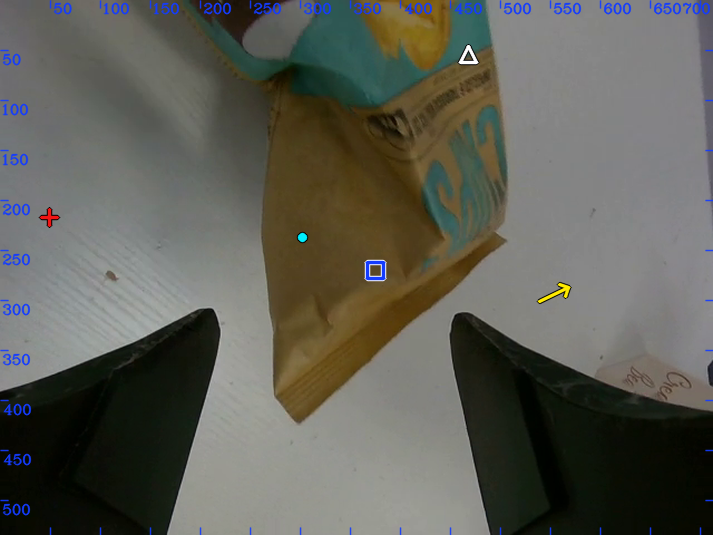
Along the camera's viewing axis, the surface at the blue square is seventeen centimetres out.
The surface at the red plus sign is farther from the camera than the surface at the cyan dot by four centimetres.
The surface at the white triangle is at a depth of nineteen centimetres.
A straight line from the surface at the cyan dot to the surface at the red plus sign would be fourteen centimetres long.
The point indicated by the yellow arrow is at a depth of forty-four centimetres.
